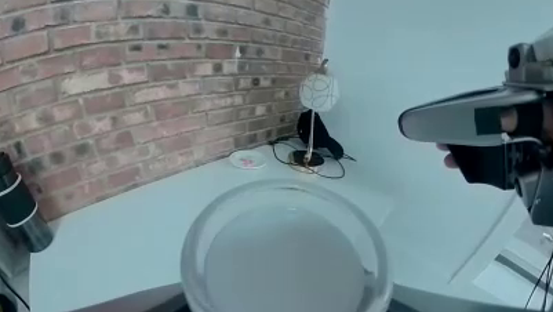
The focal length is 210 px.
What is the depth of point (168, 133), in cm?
61.0
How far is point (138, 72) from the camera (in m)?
0.463
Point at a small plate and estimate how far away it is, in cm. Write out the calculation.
Pixel: (243, 159)
Endpoints: (230, 160), (265, 160)
Size in pixels = 265 - 230 = 35 px
True size ≈ 13.5 cm
Distance from the camera = focal length * true size / size in pixels = 210 * 13.5 / 35 = 81.0 cm
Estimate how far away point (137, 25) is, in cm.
40.0
